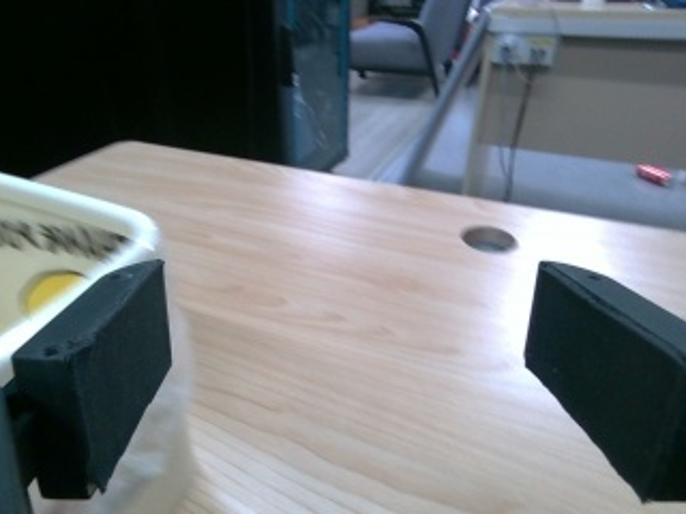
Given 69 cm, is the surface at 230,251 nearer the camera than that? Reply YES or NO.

YES

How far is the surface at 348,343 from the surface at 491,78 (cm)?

137

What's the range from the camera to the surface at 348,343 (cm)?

33

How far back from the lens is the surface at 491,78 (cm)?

146

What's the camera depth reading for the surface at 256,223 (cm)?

48

